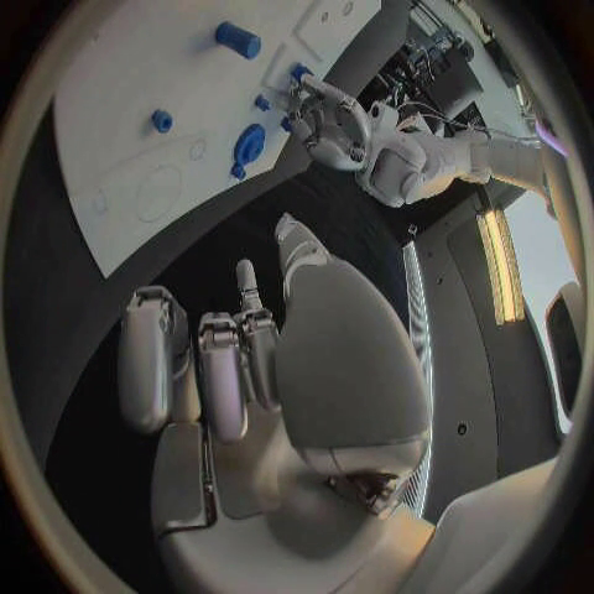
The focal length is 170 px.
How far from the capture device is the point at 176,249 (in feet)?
0.842

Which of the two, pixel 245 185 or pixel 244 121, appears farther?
pixel 245 185

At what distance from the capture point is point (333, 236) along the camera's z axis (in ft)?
3.966

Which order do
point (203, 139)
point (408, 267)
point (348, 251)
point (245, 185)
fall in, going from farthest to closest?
point (408, 267), point (348, 251), point (245, 185), point (203, 139)

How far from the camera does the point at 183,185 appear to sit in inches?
6.62

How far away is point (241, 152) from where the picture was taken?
0.690 ft

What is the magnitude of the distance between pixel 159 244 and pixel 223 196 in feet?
0.493

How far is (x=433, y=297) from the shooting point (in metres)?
1.459

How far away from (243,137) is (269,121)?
0.211ft

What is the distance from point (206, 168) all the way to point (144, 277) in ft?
0.553

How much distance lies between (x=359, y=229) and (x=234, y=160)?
5.054ft

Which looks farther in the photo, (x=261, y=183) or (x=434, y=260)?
(x=434, y=260)

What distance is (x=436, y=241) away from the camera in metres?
1.818

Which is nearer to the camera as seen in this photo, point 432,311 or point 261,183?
point 261,183

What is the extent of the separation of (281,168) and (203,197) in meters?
0.304

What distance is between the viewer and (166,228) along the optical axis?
196 millimetres

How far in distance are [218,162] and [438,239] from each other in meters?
2.777

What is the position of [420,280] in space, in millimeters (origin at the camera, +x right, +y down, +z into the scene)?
(1631, -171, 1757)

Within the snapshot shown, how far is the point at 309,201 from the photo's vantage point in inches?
47.45

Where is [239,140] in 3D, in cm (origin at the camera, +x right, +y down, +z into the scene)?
(-7.8, -18.4, 19.5)

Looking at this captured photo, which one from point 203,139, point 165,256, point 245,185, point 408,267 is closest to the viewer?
point 203,139

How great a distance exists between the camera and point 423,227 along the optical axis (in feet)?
7.005

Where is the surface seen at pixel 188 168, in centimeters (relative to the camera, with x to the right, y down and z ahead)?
(-12.7, -12.5, 15.6)
